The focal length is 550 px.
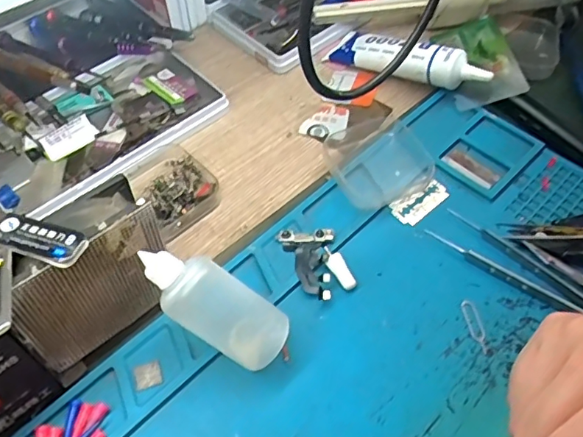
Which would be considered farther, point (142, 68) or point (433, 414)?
point (142, 68)

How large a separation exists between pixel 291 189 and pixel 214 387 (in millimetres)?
145

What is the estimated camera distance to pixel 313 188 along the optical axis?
0.379 m

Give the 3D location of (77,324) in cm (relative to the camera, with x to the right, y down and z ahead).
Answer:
(-10.8, 5.4, 27.6)

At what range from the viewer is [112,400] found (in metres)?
0.288

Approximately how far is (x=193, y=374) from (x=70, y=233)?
0.342ft

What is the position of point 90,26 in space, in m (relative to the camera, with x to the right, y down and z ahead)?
(-0.170, -0.162, 0.460)

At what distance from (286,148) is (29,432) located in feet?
0.789

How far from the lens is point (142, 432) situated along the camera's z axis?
281mm

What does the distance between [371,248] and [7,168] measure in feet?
0.863

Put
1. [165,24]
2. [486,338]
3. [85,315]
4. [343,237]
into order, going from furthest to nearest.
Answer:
1. [165,24]
2. [343,237]
3. [486,338]
4. [85,315]

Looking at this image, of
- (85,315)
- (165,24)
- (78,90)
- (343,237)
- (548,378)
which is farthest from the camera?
(165,24)

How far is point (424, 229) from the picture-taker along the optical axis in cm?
34.7

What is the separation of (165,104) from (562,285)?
0.300m

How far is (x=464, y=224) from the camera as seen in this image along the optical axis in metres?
0.344

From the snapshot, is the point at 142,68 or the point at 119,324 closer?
the point at 119,324

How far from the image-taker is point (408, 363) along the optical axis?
0.985 ft

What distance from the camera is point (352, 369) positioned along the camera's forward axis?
0.982ft

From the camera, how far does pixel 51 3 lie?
1.544ft

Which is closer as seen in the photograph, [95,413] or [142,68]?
[95,413]

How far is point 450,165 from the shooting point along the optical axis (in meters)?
0.371

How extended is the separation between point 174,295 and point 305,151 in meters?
0.172

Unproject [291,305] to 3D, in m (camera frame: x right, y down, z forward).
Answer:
(0.000, 0.051, 0.321)
